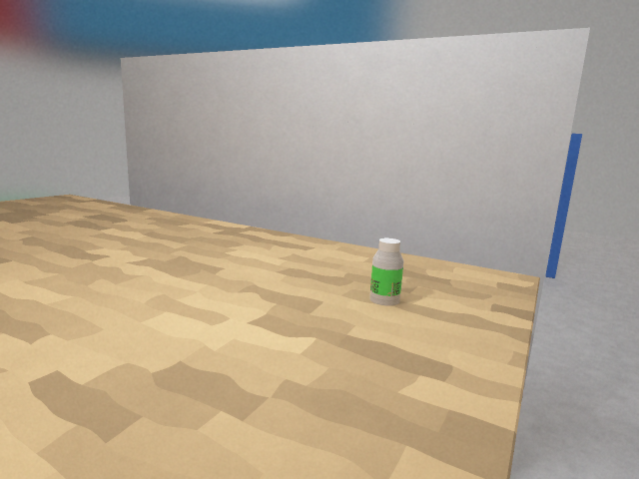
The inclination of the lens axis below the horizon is 14°.
